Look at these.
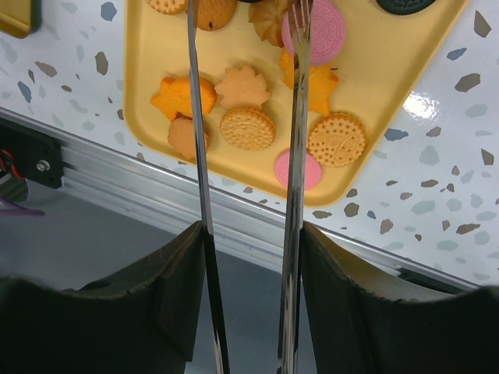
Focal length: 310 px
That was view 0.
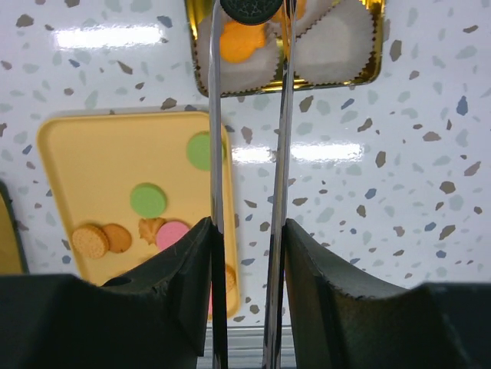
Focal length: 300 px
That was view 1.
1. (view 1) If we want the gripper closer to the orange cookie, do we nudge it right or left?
left
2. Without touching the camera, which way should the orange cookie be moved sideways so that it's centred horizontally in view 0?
left
